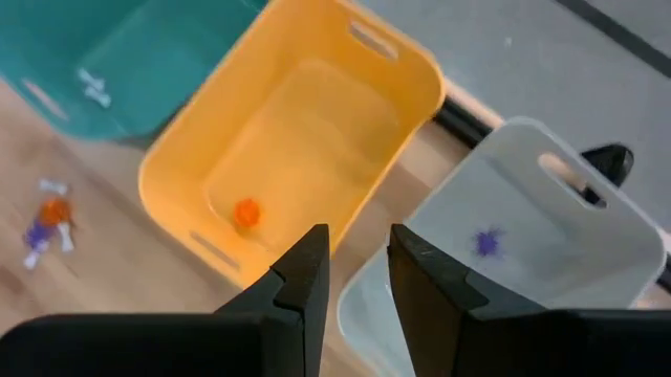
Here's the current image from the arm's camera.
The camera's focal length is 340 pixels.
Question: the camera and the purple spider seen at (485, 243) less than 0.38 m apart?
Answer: yes

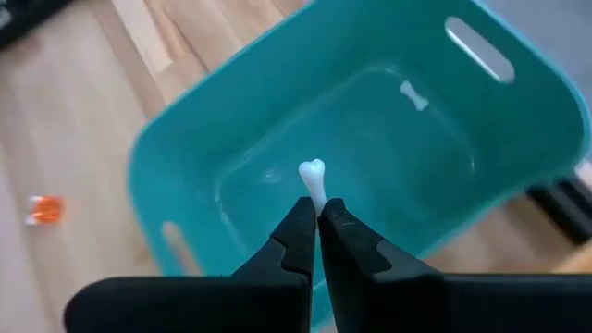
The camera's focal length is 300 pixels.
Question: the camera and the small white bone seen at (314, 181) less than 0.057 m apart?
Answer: no

